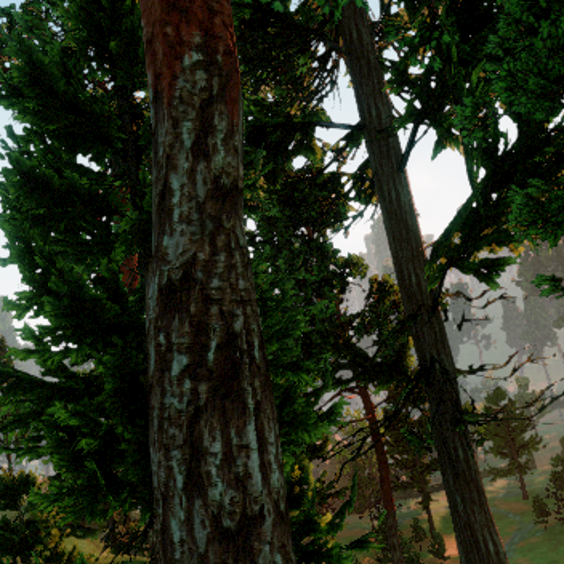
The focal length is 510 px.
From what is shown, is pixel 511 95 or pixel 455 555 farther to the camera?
pixel 455 555

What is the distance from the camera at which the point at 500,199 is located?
15.6 m

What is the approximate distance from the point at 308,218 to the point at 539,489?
53.6m

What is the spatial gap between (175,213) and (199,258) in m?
0.37

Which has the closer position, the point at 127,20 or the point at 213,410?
the point at 213,410

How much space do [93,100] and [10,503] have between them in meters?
22.8

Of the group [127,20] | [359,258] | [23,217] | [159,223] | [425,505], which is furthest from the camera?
[425,505]

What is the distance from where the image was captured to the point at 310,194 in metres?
24.4

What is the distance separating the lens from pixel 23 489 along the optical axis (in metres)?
23.7

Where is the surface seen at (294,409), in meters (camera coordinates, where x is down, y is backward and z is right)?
(1.89, -7.29, 0.20)

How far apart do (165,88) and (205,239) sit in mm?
1137

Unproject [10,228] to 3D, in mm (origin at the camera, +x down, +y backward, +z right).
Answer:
(-558, -6291, -3081)

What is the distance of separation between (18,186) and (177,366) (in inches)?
186

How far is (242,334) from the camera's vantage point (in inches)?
127

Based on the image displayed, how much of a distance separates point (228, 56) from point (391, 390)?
5519cm

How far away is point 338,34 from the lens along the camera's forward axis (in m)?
23.0

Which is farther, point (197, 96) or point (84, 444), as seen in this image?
point (84, 444)

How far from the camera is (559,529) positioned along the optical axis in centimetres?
4552

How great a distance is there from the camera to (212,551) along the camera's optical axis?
2801 mm

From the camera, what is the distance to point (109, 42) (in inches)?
318

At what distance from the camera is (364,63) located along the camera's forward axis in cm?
2130

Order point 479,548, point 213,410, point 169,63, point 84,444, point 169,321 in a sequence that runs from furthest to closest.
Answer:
point 479,548
point 84,444
point 169,63
point 169,321
point 213,410

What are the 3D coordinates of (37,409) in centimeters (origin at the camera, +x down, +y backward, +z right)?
(160, -640, -296)
